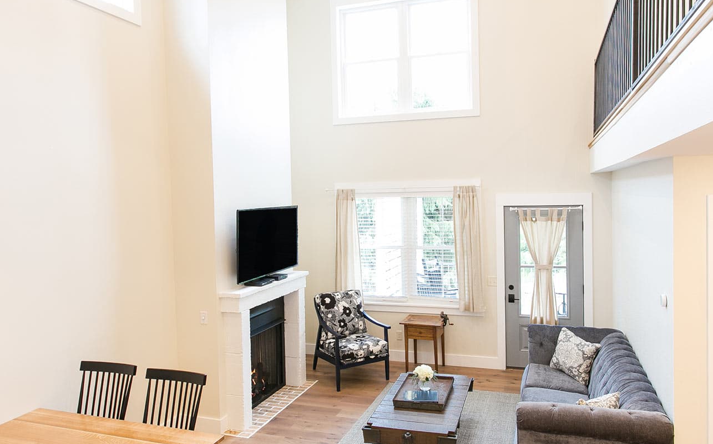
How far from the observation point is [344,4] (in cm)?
749

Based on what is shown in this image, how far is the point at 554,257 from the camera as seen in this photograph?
663 cm

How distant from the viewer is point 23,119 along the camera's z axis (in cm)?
384

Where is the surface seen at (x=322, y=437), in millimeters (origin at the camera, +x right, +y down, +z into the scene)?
(-305, 1929, 4982)

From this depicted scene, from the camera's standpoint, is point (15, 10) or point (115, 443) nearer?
point (115, 443)

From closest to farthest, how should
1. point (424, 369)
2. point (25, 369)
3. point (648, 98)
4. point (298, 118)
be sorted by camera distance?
point (648, 98) < point (25, 369) < point (424, 369) < point (298, 118)

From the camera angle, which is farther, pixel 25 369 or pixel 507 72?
pixel 507 72

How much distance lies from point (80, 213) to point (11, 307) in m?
0.86

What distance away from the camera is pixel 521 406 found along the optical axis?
11.5 ft

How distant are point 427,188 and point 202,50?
3.20 m

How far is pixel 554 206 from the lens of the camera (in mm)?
6615

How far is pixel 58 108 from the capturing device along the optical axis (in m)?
4.12

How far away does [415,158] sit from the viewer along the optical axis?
7162mm

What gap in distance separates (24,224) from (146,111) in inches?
60.9

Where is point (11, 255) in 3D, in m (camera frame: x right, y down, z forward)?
(-2.17, 0.22, 3.69)

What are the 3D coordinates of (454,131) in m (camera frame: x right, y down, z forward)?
(1.21, -1.09, 6.99)

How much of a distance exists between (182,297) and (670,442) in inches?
157

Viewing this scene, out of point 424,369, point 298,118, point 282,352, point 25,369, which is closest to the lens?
point 25,369

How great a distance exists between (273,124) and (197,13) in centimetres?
138

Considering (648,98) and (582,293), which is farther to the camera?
(582,293)

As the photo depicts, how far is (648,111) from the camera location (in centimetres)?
293

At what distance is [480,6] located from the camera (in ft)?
22.6

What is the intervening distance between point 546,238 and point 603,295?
3.04ft
